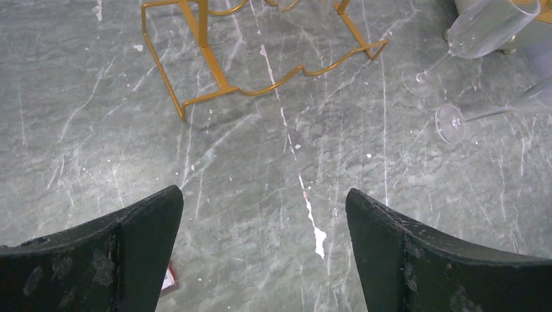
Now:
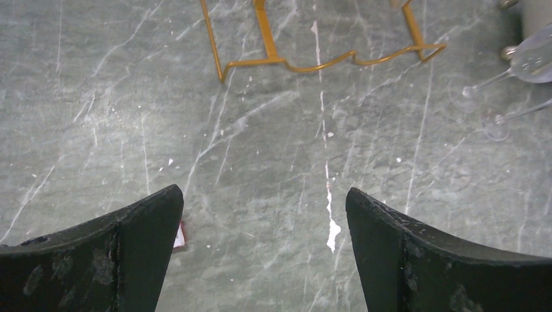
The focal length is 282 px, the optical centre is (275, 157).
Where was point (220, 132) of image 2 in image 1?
[191, 167]
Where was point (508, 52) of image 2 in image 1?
[447, 35]
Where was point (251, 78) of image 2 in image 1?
[211, 111]
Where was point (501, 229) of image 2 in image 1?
[483, 199]
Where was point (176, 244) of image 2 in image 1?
[166, 285]
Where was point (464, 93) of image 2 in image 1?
[418, 79]
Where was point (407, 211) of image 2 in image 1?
[389, 203]
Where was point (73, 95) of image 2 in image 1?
[43, 164]
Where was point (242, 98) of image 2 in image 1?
[206, 131]
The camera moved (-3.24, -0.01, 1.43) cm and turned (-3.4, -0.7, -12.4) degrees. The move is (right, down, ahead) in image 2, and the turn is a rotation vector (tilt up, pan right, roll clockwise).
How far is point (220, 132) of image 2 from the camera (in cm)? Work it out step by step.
Same point in image 1: (191, 167)
Lens distortion: small
Without the rotation = (191, 167) rotated by (3.4, 0.7, 12.4) degrees = (196, 133)
Shift in x = 196 - 220 = -24 px
Pixels from centre = 196 - 275 = -79 px
Depth = (focal length · move right - pixels from centre · move ahead) / shift = (282 · (-3.24) - (-79) · 1.43) / (-24) = (-913.68 - (-112.97)) / (-24) = -800.71 / (-24) = 33.4 cm
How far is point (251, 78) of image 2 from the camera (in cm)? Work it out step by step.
Same point in image 1: (211, 111)
Lens distortion: small
Without the rotation = (211, 111) rotated by (3.4, 0.7, 12.4) degrees = (227, 81)
Shift in x = 227 - 251 = -24 px
Pixels from centre = 227 - 275 = -48 px
Depth = (focal length · move right - pixels from centre · move ahead) / shift = (282 · (-3.24) - (-48) · 1.43) / (-24) = (-913.68 - (-68.64)) / (-24) = -845.04 / (-24) = 35.2 cm
